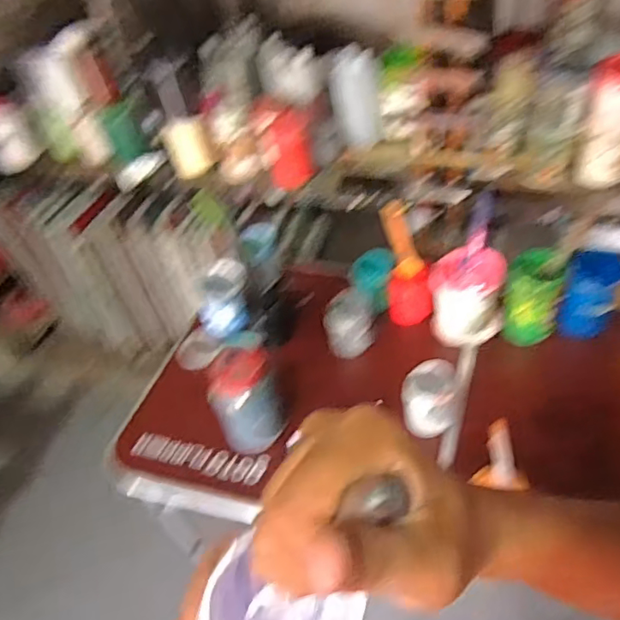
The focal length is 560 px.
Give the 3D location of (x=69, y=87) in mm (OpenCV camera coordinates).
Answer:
(-557, -518, 1454)

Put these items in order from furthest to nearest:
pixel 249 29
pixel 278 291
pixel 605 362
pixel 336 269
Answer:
pixel 249 29, pixel 336 269, pixel 278 291, pixel 605 362

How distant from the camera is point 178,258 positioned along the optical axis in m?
1.619

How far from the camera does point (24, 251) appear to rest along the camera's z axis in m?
1.793

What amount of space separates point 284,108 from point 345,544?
1363 mm

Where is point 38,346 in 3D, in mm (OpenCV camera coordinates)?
(-930, 143, 2078)

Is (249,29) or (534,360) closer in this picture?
(534,360)

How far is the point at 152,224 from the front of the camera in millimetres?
1619

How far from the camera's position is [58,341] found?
2090mm

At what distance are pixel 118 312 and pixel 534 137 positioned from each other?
130.7 cm

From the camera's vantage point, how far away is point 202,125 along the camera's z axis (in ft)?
4.560

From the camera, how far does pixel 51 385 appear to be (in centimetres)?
211.1

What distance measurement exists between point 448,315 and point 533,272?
0.178 meters

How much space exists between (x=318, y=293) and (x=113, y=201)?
2.310ft

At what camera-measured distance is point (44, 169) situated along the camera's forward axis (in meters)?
1.671

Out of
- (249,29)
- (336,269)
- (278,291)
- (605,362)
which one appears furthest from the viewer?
(249,29)

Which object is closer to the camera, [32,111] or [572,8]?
[572,8]

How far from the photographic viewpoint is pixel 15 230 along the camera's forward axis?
1767 millimetres

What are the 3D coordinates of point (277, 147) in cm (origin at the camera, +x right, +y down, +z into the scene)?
(-6.7, -38.3, 139.7)

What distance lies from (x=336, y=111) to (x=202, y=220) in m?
0.437

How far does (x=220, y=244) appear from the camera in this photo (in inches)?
59.11

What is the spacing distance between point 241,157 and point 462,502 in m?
1.318
